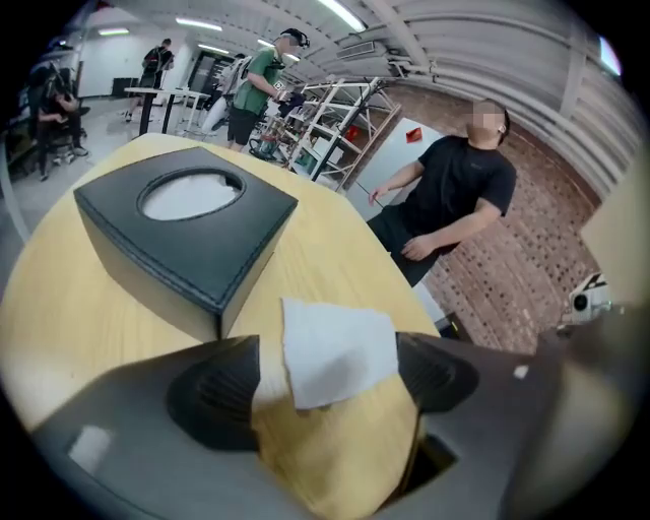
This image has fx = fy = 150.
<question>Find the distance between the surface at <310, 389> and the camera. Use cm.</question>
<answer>10.1</answer>
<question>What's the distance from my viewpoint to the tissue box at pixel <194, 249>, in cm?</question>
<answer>5.2</answer>
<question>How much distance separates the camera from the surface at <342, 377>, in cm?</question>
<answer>12.2</answer>
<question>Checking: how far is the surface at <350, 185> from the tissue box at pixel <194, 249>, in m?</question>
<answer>2.689</answer>
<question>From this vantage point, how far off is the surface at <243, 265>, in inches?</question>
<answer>2.5</answer>
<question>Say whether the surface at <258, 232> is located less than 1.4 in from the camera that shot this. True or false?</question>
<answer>False</answer>
